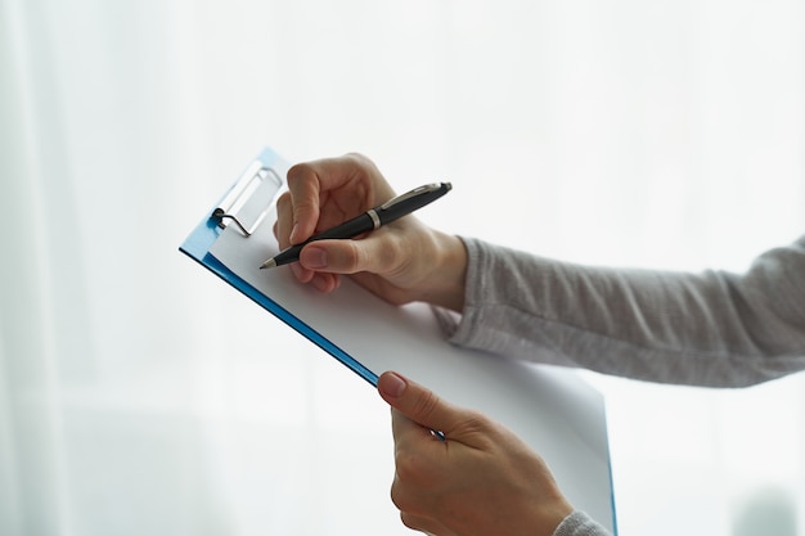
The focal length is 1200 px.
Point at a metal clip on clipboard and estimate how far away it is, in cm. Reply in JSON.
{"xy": [248, 198], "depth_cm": 78.4}
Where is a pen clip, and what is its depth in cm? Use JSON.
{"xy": [410, 194], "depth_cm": 79.3}
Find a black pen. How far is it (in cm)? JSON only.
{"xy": [368, 219], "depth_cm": 79.3}
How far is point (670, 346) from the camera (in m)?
0.89
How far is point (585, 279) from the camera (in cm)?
89.1
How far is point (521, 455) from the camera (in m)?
0.70
